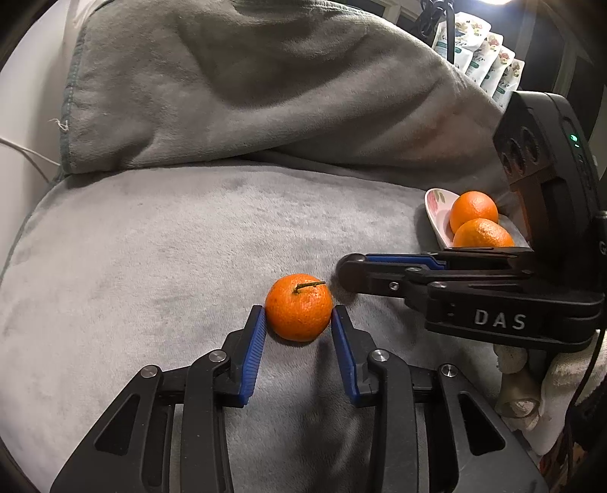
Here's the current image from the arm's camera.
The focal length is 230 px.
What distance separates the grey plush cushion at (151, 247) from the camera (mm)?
The depth is 138 mm.

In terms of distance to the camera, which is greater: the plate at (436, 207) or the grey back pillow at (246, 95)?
The plate is the more distant one.

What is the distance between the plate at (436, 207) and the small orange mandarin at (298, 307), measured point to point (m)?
Just about 0.22 m.

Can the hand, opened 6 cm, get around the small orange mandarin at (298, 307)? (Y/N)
Y

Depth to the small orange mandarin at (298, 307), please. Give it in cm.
11 cm from the camera.

